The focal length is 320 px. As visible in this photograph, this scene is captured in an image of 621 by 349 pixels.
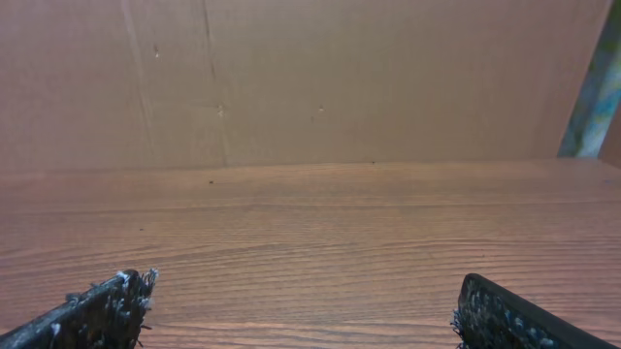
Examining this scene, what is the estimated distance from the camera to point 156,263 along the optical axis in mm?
389

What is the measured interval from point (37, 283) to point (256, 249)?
0.838ft

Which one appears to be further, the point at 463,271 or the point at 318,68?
the point at 318,68

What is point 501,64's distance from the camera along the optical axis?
56.4 centimetres

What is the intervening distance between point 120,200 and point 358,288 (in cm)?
43.3

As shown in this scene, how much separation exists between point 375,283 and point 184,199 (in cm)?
34.9

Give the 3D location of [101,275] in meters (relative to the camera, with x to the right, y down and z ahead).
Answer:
(-0.246, 0.123, 0.372)

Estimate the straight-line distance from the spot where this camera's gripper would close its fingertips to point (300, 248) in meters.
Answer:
0.32

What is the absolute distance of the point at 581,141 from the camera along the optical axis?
0.64 meters

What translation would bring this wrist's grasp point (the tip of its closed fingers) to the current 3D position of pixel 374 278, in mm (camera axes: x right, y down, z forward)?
(74, 84, 257)

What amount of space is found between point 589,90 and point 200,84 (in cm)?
72.8

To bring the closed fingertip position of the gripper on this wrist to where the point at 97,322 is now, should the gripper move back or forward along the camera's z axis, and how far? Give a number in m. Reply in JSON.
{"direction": "back", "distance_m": 0.023}

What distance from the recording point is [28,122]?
2.049ft

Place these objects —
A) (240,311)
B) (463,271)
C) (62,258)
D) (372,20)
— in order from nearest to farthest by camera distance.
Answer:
(240,311), (463,271), (62,258), (372,20)

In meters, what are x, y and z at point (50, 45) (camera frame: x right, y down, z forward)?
(-0.466, -0.232, 0.566)

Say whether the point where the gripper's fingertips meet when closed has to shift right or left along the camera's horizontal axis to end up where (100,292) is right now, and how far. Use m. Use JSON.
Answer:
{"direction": "left", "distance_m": 0.049}

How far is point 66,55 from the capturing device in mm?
573

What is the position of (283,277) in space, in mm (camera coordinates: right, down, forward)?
(-27, 120, 358)

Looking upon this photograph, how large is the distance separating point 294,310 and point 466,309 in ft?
0.83

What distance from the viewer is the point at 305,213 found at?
0.48 metres

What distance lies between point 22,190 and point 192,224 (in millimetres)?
394

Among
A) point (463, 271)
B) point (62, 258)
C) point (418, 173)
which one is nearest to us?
point (463, 271)

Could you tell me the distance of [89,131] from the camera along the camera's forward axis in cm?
63.0

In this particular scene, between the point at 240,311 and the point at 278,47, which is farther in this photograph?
the point at 278,47

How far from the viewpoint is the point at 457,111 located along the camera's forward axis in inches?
23.67

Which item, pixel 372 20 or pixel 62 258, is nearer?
pixel 62 258

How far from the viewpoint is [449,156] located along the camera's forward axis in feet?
2.09
